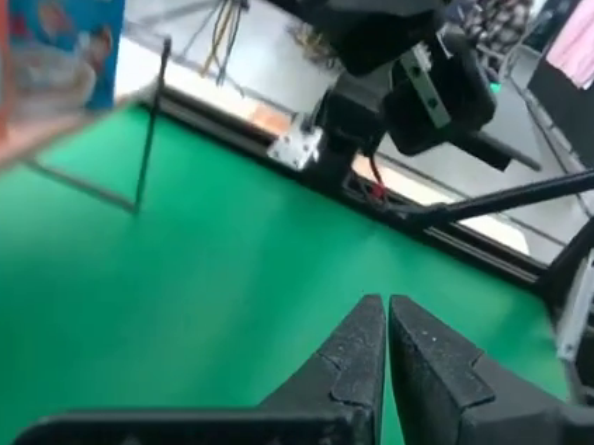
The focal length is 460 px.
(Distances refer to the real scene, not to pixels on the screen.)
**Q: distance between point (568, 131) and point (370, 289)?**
174.7 in

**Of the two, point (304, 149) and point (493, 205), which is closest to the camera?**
point (493, 205)

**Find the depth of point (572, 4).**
158.5 in

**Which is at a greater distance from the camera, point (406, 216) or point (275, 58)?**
point (275, 58)

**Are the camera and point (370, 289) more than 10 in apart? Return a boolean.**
true

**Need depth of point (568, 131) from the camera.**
160.1 in

